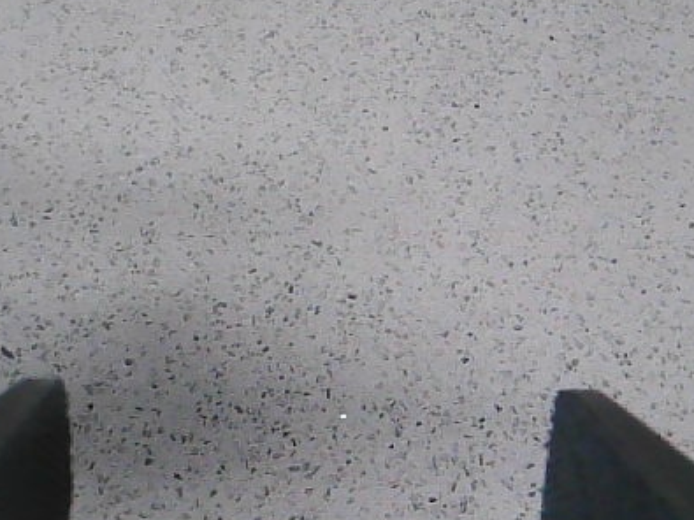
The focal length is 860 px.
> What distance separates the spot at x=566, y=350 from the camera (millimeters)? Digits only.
309
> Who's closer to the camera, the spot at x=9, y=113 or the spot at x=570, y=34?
spot at x=9, y=113
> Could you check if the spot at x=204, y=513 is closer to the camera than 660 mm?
Yes.
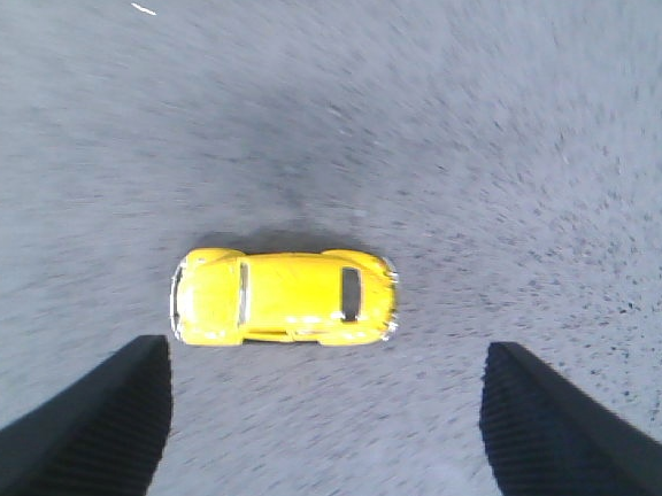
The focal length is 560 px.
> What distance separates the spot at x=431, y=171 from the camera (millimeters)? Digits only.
301
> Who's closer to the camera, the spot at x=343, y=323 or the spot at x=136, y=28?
spot at x=343, y=323
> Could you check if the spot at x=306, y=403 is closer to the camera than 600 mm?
Yes.
